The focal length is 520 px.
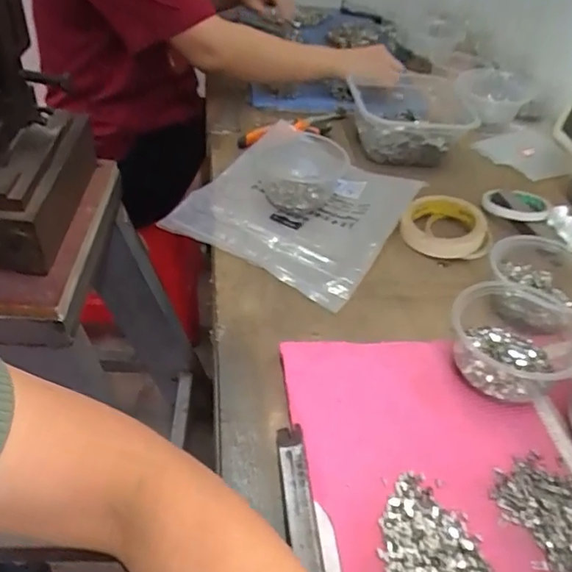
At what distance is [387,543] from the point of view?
0.36 metres

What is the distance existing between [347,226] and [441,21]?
0.50 metres

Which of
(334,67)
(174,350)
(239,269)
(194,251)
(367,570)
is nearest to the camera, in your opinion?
(367,570)

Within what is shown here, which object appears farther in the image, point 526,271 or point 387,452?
point 526,271

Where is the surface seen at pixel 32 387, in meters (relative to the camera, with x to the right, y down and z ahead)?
(-0.136, 0.054, 0.280)

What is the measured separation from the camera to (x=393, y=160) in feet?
2.45

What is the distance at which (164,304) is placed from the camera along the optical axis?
968mm

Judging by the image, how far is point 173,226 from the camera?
23.60 inches

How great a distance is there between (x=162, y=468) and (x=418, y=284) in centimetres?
37.2

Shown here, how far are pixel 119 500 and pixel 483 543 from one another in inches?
10.10

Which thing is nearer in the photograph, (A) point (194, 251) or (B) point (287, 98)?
(B) point (287, 98)

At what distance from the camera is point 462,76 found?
2.845 feet

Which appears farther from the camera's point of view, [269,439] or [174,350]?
[174,350]

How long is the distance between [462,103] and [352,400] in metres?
0.61

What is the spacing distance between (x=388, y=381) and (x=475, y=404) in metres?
0.08

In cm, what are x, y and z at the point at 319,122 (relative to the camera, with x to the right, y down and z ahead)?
(5.1, -24.8, 79.2)

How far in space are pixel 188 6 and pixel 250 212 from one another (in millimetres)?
318

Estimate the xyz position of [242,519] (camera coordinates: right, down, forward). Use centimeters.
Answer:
(-2.4, 13.0, 29.1)

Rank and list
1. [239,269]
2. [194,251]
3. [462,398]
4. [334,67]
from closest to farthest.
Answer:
[462,398] → [239,269] → [334,67] → [194,251]

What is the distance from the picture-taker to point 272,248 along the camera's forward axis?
59.4cm

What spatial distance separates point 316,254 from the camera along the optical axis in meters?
0.58

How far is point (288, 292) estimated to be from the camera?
543 mm

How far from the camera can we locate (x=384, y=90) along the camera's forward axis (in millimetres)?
868
